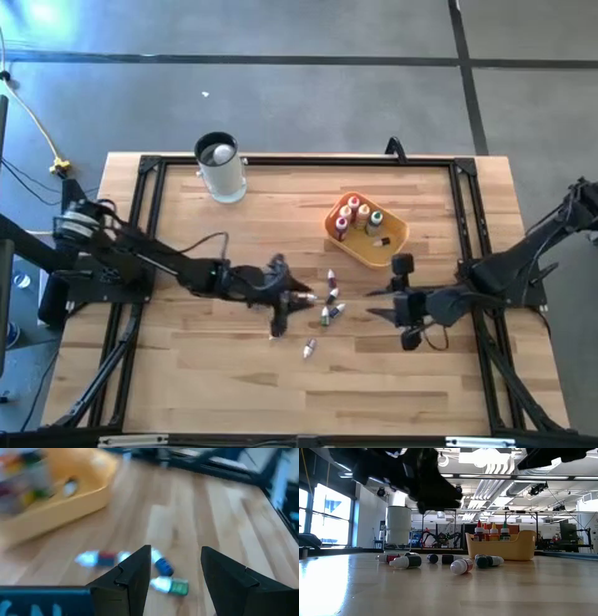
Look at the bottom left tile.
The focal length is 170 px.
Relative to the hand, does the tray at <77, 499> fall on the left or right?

left

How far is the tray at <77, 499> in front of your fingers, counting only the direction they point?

14.0 centimetres

